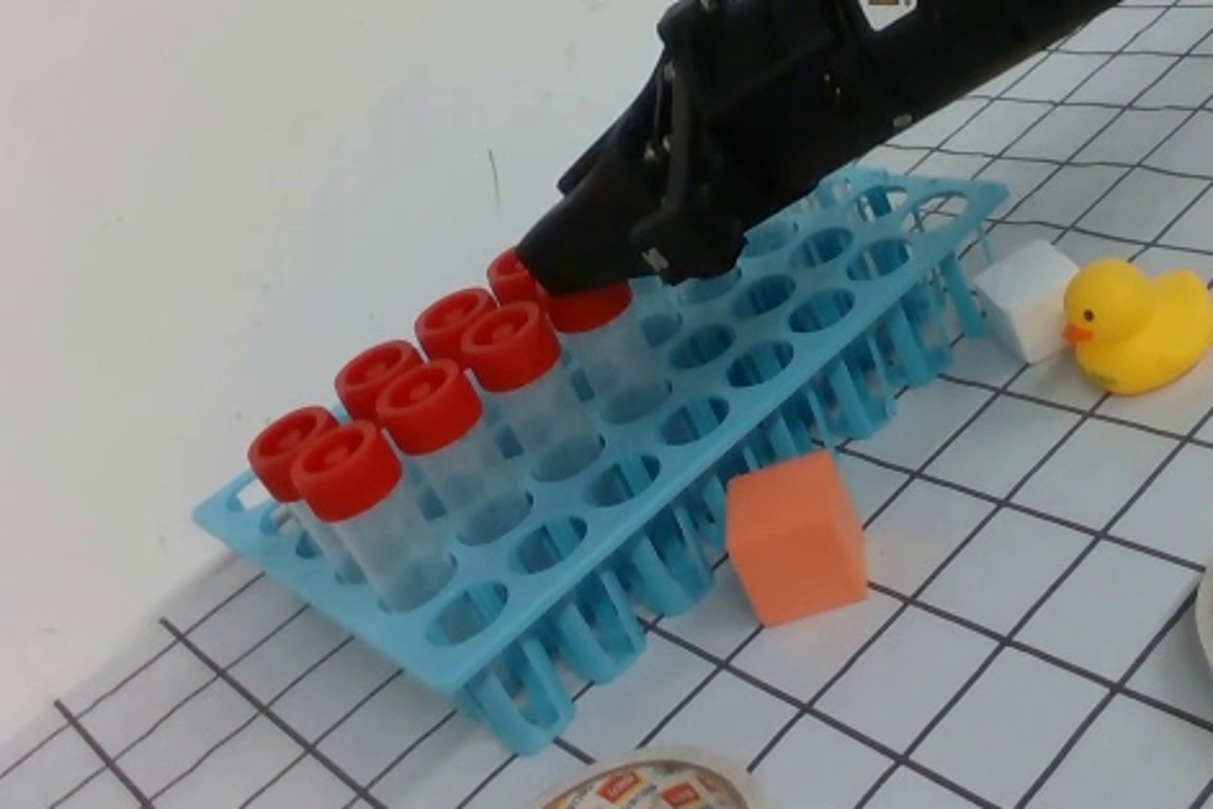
How long is the test tube at pixel (351, 480) at its longest point, in meters? A rough figure will do.

0.06

Need the closer of the test tube at pixel (351, 480) and the white cube to the camera.

test tube

Quick check: width of the white cube, in meters? A rough figure will do.

0.03

What's the minimum gripper opening that fits around the test tube at pixel (351, 480), in meters? A rough figure will do.

0.02

